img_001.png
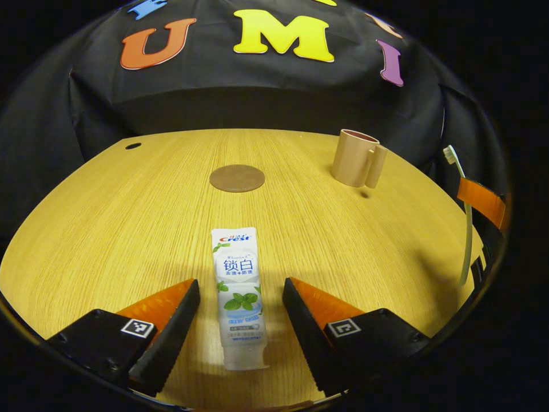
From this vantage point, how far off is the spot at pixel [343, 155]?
28.5 centimeters
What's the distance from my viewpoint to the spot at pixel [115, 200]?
20.2 centimeters
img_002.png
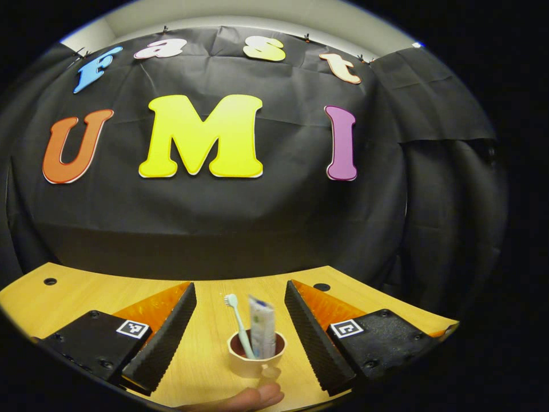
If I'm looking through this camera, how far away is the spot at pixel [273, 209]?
51.8 centimeters
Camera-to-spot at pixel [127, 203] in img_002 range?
35.6 centimeters
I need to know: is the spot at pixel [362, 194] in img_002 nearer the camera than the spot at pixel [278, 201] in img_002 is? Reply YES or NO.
NO
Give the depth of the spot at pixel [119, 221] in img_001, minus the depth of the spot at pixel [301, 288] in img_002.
4.0 centimeters
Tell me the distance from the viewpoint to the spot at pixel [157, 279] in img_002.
40.2 centimeters
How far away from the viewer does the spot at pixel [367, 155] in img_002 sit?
61.5 centimeters
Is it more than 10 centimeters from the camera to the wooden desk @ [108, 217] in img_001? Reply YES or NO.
YES
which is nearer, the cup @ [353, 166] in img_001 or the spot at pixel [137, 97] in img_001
The cup @ [353, 166] in img_001
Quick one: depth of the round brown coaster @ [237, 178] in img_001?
28.1 centimeters
